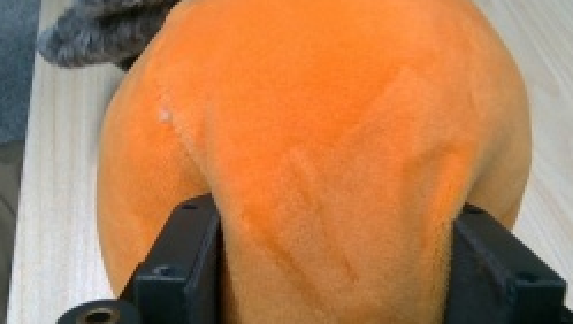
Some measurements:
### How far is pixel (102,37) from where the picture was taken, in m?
Looking through the camera, pixel (102,37) is about 0.174 m away.

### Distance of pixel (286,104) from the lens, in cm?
From the viewpoint of this photo, pixel (286,104) is 8.7 cm away.

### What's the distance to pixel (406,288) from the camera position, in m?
In this image, the depth of pixel (406,288) is roughly 0.082 m.

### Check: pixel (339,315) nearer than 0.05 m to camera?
Nope

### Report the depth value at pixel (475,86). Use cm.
Seen from the camera, pixel (475,86) lies at a depth of 9.0 cm.

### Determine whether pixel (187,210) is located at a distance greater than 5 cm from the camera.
Yep

